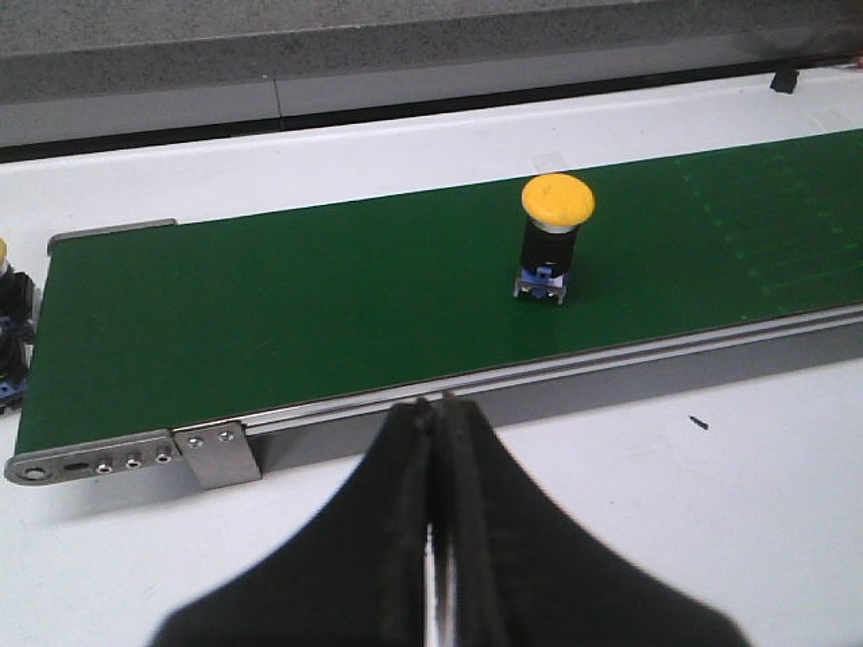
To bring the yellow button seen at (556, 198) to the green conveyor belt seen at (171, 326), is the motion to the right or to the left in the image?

left

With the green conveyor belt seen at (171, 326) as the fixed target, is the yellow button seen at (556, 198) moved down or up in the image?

down

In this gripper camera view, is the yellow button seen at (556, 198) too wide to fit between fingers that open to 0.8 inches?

yes

